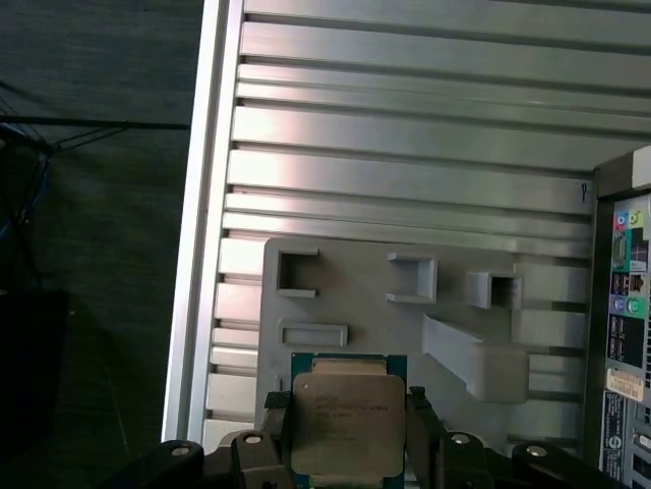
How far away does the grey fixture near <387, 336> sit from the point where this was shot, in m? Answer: Depth: 0.349 meters.
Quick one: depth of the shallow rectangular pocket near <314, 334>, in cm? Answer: Maybe 34.0 centimeters.
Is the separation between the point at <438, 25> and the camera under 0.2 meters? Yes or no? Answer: No
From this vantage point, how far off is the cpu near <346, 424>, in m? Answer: Close to 0.152 meters.
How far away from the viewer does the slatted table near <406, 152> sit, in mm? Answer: About 364 millimeters from the camera.
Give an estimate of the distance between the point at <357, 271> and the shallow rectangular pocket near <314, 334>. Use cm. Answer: That's roughly 6.5 centimeters.
